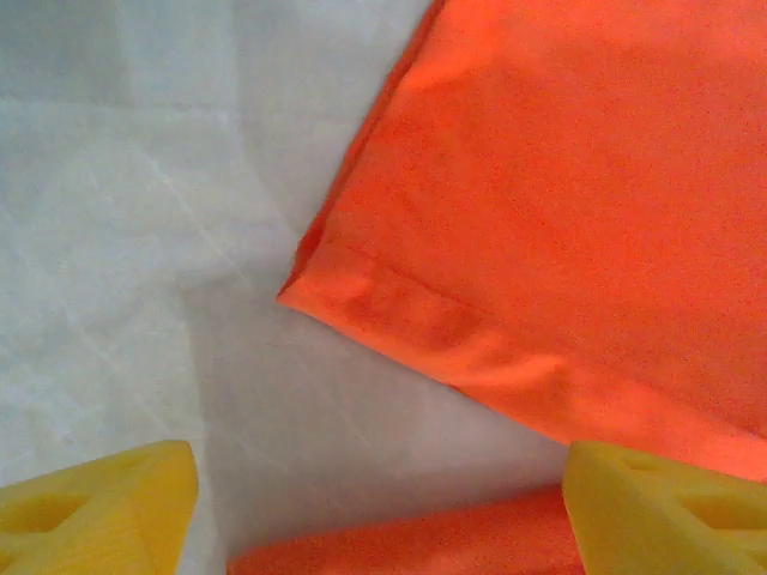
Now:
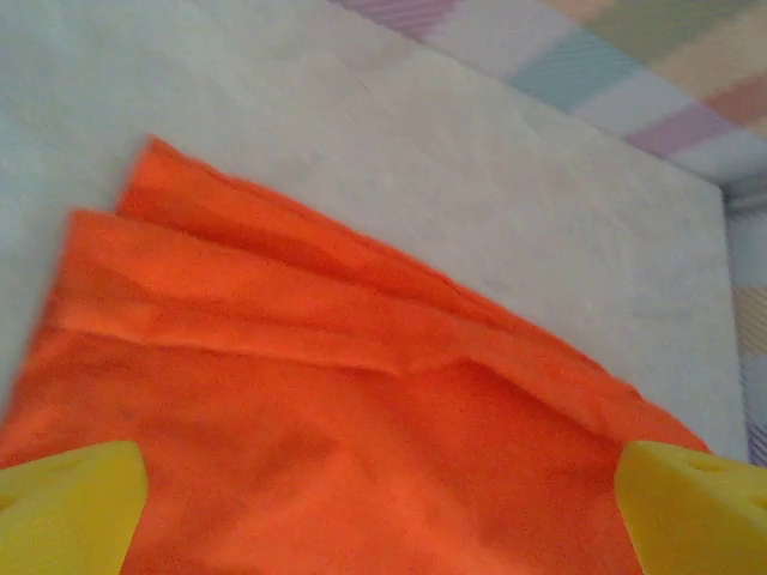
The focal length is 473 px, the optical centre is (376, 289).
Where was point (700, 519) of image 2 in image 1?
on the gripper
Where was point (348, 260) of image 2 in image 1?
out of view
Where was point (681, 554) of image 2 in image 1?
on the gripper
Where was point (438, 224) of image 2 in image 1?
out of view
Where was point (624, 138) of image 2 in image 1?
out of view
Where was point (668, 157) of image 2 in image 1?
out of view
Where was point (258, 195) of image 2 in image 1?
out of view
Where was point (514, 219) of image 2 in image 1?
out of view
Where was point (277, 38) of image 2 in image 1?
out of view
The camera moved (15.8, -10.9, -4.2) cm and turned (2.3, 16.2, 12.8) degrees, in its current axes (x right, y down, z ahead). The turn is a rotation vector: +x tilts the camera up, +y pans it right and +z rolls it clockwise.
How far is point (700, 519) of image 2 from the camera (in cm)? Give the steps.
Match in image 1: it moves with the camera, so can't triangulate
Depth by eye ≈ 7.1 cm
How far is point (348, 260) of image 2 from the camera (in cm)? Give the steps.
Match in image 1: out of view, so can't triangulate
Depth by eye ≈ 28.9 cm
